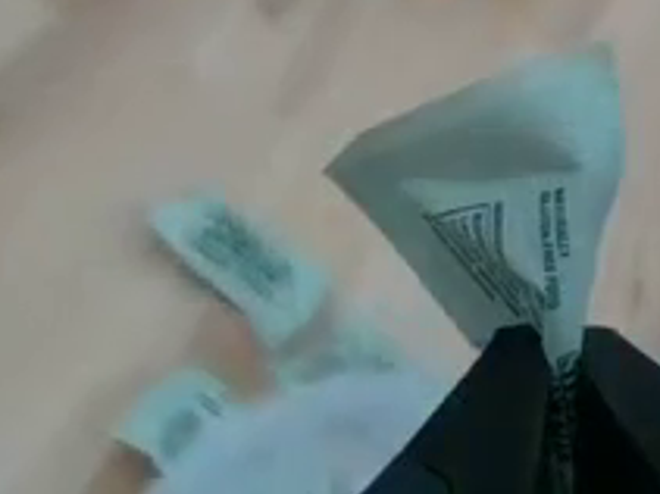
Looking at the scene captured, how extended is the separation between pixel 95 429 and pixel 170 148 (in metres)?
0.094

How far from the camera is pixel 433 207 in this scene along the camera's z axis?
0.377ft

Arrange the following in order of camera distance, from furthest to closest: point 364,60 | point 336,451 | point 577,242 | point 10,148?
point 364,60, point 10,148, point 336,451, point 577,242

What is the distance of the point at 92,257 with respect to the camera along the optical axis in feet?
1.006

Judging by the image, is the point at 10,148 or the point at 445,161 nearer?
the point at 445,161

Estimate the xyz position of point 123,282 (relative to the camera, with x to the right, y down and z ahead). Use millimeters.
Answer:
(-58, 10, 304)

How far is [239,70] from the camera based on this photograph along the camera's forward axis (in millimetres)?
350

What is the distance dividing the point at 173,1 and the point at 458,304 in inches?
10.64

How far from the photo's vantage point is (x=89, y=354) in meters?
0.292

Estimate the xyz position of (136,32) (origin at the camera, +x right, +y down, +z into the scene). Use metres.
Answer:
(-0.064, -0.072, 0.351)

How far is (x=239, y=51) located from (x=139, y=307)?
4.03 inches

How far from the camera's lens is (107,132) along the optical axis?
12.99 inches

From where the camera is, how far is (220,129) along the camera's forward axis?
337mm

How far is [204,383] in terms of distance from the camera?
0.955 ft

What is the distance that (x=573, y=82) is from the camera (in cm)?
10.7

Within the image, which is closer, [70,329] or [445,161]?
[445,161]

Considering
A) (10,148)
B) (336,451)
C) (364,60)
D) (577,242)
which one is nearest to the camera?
(577,242)

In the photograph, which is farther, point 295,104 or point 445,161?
point 295,104

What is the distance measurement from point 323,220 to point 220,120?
0.049 m

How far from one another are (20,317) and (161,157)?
66 millimetres

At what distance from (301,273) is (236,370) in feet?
0.120

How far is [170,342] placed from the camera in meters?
0.297

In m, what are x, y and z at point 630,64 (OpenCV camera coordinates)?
(0.117, -0.071, 0.380)
